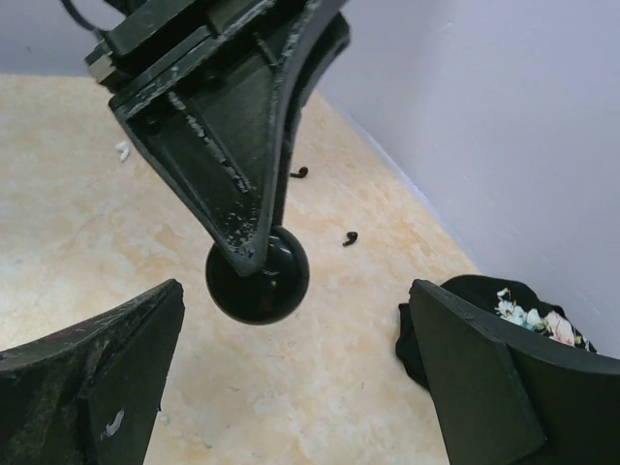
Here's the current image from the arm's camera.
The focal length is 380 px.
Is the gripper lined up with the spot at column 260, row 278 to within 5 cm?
Yes
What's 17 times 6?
102
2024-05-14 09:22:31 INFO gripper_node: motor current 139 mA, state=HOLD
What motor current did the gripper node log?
139 mA
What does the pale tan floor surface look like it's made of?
stone or tile, maybe marble
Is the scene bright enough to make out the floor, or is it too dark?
bright enough
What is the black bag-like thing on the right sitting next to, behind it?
a plain pale wall
